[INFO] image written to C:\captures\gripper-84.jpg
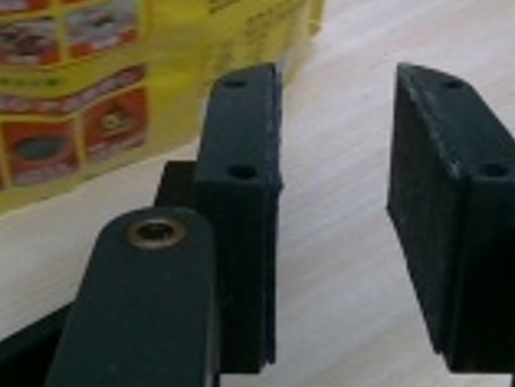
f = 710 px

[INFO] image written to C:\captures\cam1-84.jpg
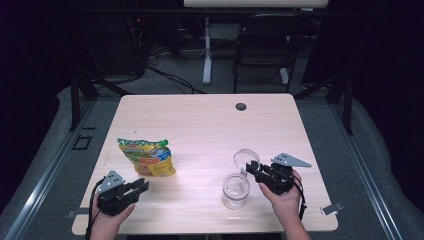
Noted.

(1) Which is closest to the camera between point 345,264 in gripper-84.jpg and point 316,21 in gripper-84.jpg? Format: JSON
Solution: {"estimate": "point 345,264 in gripper-84.jpg"}
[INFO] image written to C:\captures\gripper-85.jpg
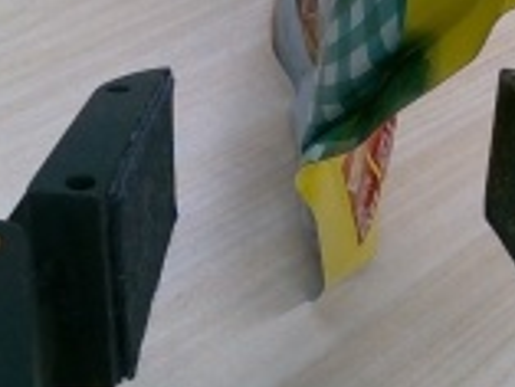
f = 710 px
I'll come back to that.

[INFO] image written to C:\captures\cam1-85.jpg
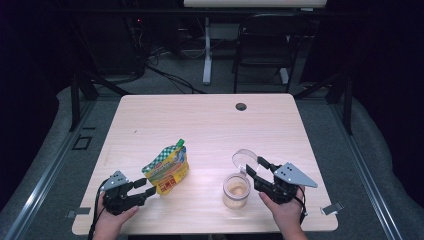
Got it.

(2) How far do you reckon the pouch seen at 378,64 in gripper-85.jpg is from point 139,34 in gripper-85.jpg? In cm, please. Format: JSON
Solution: {"estimate_cm": 11.2}
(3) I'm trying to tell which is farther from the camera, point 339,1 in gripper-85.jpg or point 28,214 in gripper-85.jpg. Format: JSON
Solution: {"estimate": "point 339,1 in gripper-85.jpg"}
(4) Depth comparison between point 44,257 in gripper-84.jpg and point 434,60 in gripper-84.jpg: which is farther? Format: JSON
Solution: {"estimate": "point 434,60 in gripper-84.jpg"}
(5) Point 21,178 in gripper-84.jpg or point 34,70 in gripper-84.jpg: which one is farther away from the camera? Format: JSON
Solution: {"estimate": "point 21,178 in gripper-84.jpg"}
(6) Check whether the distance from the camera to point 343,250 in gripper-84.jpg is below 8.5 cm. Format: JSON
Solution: {"estimate": false}
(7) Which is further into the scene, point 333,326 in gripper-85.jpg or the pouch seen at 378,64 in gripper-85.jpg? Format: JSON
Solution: {"estimate": "point 333,326 in gripper-85.jpg"}
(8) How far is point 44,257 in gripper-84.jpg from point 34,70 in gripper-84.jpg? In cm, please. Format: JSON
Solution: {"estimate_cm": 6.2}
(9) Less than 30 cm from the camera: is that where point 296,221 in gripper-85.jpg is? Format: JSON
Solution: {"estimate": true}
